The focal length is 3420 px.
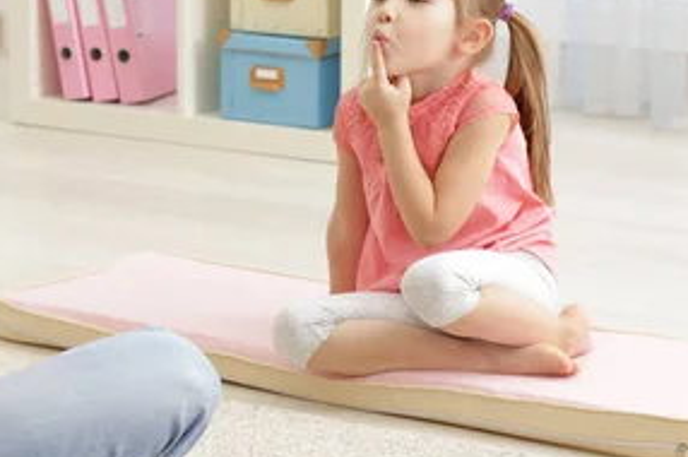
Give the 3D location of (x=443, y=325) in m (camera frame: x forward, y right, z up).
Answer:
(3.72, 0.11, -0.11)

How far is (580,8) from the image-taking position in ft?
21.5

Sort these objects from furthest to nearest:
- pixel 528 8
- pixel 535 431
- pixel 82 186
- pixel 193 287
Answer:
pixel 528 8
pixel 82 186
pixel 193 287
pixel 535 431

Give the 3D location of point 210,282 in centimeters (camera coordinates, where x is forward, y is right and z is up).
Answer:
(436, -17, -7)

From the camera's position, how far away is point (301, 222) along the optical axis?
5.20 meters

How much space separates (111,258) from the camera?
4838 mm

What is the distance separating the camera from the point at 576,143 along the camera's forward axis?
6.16m

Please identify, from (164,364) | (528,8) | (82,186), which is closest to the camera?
(164,364)

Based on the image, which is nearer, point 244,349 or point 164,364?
point 164,364

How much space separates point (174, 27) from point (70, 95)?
236 millimetres

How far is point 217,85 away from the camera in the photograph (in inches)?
243

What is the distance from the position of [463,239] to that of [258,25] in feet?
7.13

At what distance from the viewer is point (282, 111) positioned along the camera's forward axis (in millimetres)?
5954

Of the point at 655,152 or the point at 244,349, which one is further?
the point at 655,152

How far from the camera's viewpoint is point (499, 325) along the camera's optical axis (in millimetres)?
3730

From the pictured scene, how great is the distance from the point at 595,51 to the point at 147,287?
2.33 metres

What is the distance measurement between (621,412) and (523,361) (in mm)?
230

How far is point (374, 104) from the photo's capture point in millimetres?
3744

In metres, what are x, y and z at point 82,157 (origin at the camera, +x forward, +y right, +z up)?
(5.92, -0.45, 0.12)

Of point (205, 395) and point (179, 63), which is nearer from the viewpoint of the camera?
point (205, 395)

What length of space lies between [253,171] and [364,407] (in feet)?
6.54

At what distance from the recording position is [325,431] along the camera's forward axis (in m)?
3.66

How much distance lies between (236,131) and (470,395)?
7.77 feet
